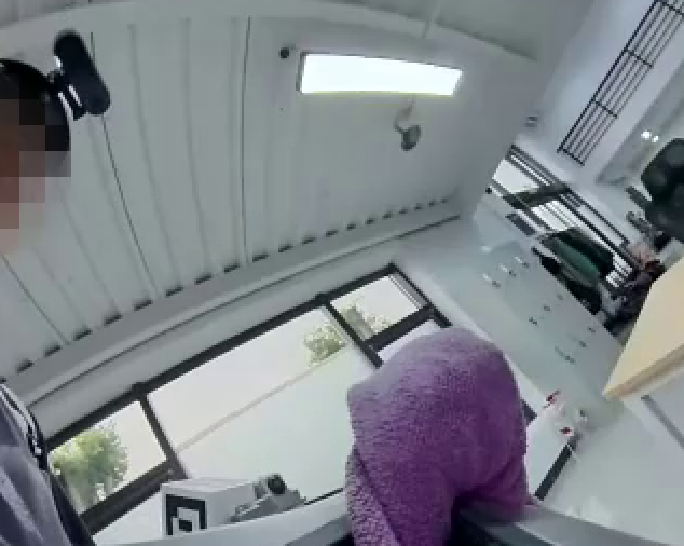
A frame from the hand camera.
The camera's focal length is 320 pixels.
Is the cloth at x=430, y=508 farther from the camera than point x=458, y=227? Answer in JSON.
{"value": false}
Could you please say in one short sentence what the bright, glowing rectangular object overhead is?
It is a ceiling light.
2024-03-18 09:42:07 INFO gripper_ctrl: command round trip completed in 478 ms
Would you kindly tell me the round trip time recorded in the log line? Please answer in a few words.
478 ms
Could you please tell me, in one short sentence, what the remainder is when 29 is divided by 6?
The remainder is 5.
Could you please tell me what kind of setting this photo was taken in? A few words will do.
Indoors, in a workspace-like room
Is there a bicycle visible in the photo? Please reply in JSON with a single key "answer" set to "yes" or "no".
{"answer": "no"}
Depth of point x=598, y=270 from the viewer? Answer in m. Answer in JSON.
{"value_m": 3.24}
